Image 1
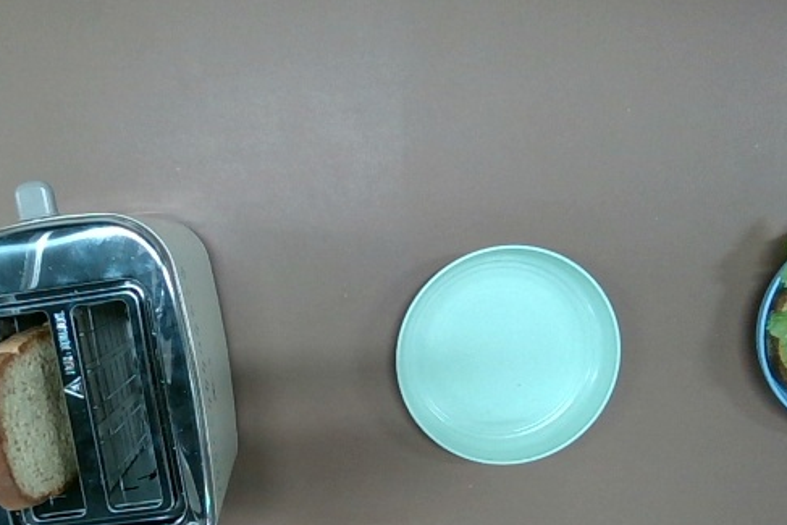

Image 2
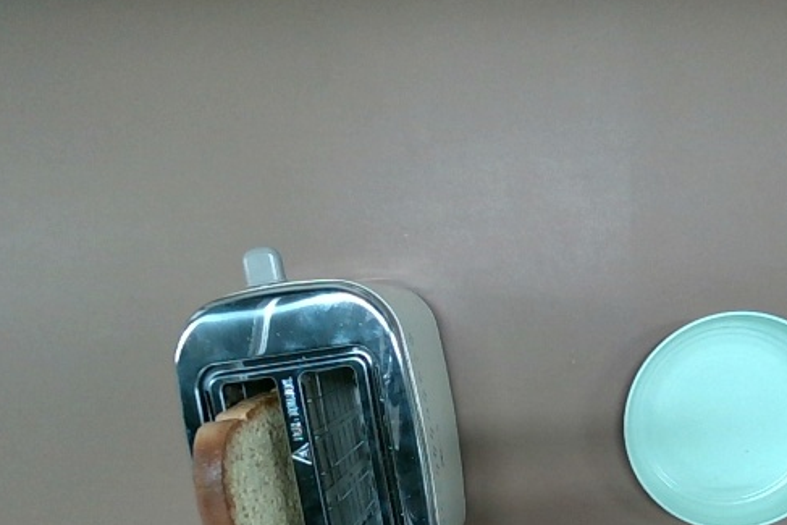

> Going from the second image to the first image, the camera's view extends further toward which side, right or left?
Right
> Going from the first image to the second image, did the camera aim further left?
Yes
